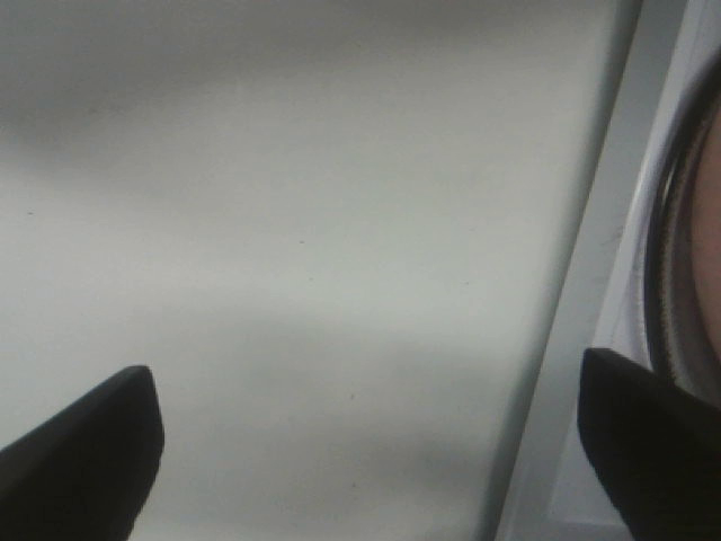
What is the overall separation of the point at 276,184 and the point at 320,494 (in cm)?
13.5

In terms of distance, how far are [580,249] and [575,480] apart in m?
0.096

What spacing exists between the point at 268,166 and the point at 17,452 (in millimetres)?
164

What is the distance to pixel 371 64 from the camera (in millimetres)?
238

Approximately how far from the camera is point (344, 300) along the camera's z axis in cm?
24.1

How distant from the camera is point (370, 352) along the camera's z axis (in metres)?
0.245

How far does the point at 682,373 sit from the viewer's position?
0.717 feet

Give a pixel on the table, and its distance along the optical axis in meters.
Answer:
(281, 227), 0.234 meters

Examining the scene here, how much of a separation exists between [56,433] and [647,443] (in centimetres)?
9.6

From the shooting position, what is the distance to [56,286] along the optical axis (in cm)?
21.5

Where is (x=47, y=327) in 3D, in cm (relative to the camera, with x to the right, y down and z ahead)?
(-11.8, 2.9, 21.4)

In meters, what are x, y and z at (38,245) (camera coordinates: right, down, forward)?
(-0.121, -0.002, 0.214)

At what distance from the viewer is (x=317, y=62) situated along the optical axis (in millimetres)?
233

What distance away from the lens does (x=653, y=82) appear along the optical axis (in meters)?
0.236

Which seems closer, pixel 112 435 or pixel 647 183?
pixel 112 435

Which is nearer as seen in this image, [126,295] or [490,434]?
[126,295]

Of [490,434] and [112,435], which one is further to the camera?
[490,434]

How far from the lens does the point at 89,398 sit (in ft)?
0.327
